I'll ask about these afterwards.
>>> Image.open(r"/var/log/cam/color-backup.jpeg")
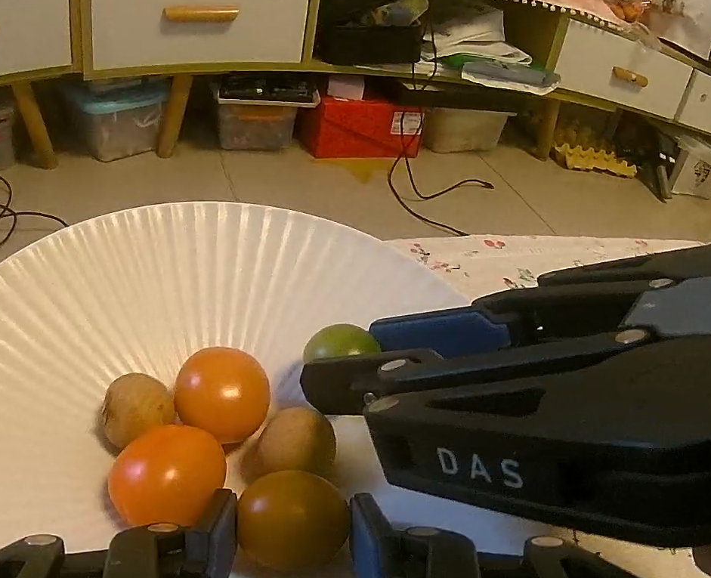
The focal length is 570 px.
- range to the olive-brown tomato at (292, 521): 13.2 cm
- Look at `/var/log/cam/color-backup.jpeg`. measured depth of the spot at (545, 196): 116.8 cm
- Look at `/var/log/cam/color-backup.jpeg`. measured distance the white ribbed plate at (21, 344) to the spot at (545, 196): 115.1 cm
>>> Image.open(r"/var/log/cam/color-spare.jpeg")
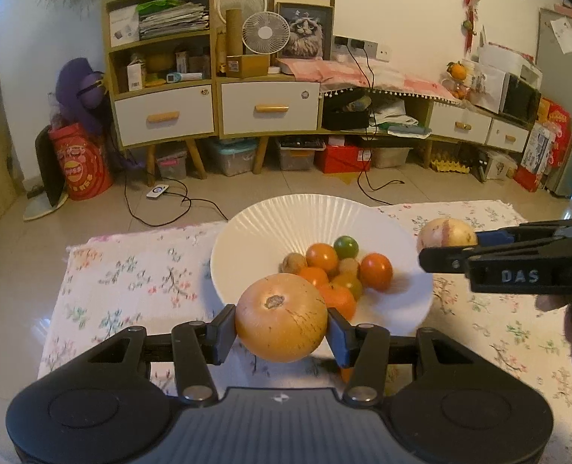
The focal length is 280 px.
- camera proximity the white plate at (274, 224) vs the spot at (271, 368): the spot at (271, 368)
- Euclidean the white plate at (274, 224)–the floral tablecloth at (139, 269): 15.9 cm
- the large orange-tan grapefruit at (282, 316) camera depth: 12.6 cm
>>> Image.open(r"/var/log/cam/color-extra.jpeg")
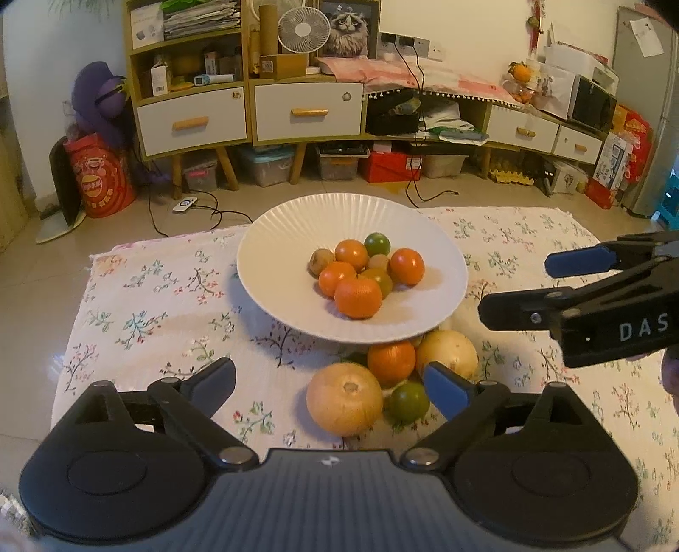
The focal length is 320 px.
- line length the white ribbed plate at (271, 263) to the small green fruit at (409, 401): 17.0 cm
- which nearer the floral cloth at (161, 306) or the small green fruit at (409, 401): the small green fruit
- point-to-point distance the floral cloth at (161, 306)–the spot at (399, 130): 103.3 cm
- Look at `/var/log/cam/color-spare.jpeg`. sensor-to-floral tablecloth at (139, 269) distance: 27.7 cm
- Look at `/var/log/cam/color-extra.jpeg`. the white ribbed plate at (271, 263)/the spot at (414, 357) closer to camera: the spot at (414, 357)
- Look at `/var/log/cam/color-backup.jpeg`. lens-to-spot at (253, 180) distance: 97.3 cm
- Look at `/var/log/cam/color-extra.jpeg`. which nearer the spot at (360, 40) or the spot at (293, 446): the spot at (293, 446)
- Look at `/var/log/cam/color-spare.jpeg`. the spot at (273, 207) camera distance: 31.5 cm
